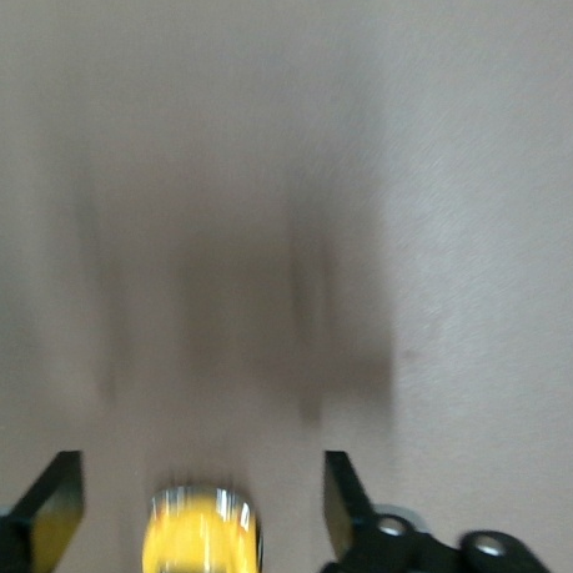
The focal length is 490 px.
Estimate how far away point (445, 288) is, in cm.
17.0
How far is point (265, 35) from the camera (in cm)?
16.9
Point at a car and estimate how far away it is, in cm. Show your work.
Position in the image: (201, 538)
Opposite edges: (146, 531), (259, 531)
Size in the image = 259 - 146 = 113 px
Real size ≈ 4.4 cm
Distance from the camera = focal length × real size / size in the image = 490 × 4.4 / 113 = 19.1 cm
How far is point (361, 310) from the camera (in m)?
0.176
